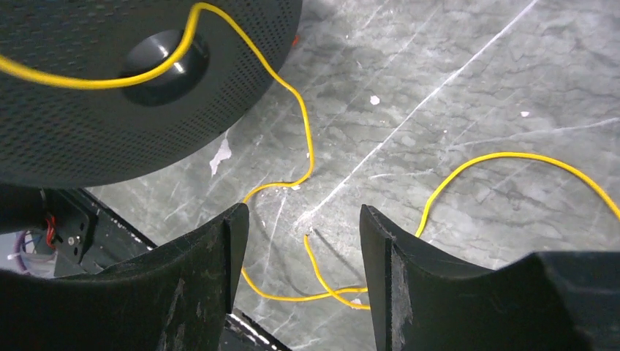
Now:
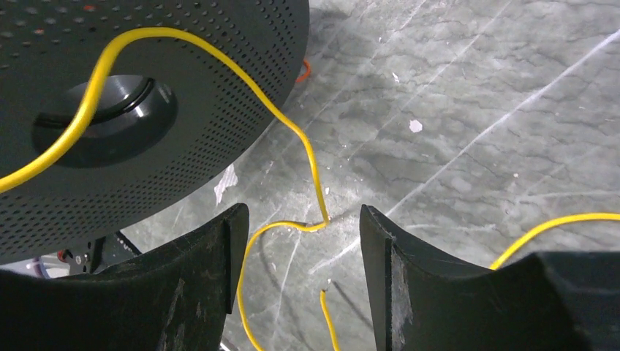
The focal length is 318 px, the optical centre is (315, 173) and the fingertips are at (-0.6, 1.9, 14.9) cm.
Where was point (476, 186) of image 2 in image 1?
[418, 141]
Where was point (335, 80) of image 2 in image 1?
[313, 68]
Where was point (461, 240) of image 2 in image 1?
[410, 183]
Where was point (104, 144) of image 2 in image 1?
[149, 92]
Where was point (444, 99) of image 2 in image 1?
[394, 80]
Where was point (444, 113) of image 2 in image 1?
[395, 90]
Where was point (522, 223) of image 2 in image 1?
[450, 165]
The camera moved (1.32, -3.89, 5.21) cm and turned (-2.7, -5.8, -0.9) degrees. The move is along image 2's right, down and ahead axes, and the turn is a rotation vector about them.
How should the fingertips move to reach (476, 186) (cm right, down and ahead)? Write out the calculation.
In image 1: (418, 141)
Lens distortion: small
Without the rotation = (418, 141) rotated by (2.7, 5.8, 0.9) degrees = (456, 126)
Disparity in y = 126 - 186 = -60 px
Pixels from centre = 126 - 173 = -47 px
Depth = (focal length * move down - pixels from centre * move ahead) / disparity = (318 * (-3.89) - (-47) * 5.21) / (-60) = (-1237.02 - (-244.87)) / (-60) = -992.15 / (-60) = 16.5 cm
Right of the camera = (x - centre x) * depth / focal length = (476 - 315) * 16.5 / 318 = 8.4 cm
Down from the camera = (y - centre y) * depth / focal length = (186 - 173) * 16.5 / 318 = 0.7 cm
Offset = (right, down, depth) - fingertips = (8.4, 0.7, 16.5) - (-0.6, 1.9, 14.9) = (9.0, -1.2, 1.6) cm
Is that point where the fingertips would close? no
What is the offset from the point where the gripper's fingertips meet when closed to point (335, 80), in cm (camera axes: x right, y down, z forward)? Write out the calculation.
In image 1: (313, 68)
Lens distortion: small
Without the rotation = (313, 68) rotated by (2.7, 5.8, 0.9) degrees = (347, 51)
Disparity in y = 51 - 80 = -29 px
Pixels from centre = 51 - 173 = -122 px
Depth = (focal length * move down - pixels from centre * move ahead) / disparity = (318 * (-3.89) - (-122) * 5.21) / (-29) = (-1237.02 - (-635.62)) / (-29) = -601.4 / (-29) = 20.7 cm
Right of the camera = (x - centre x) * depth / focal length = (335 - 315) * 20.7 / 318 = 1.3 cm
Down from the camera = (y - centre y) * depth / focal length = (80 - 173) * 20.7 / 318 = -6.1 cm
Offset = (right, down, depth) - fingertips = (1.3, -6.1, 20.7) - (-0.6, 1.9, 14.9) = (1.9, -8.0, 5.8) cm
Is that point where the fingertips would close? no
